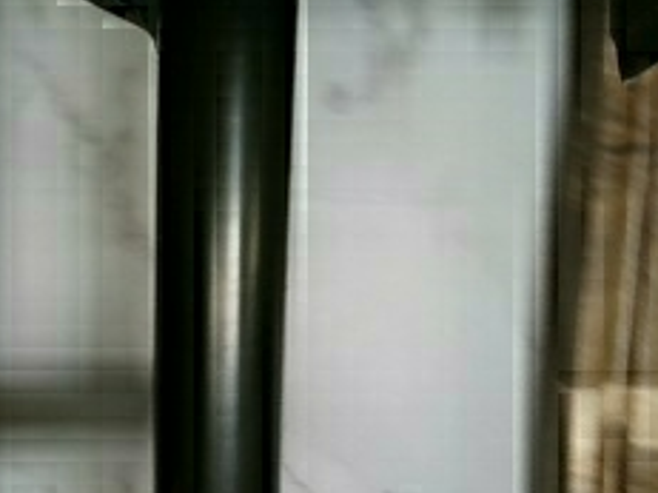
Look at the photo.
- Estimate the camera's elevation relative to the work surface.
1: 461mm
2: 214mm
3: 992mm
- 2: 214mm
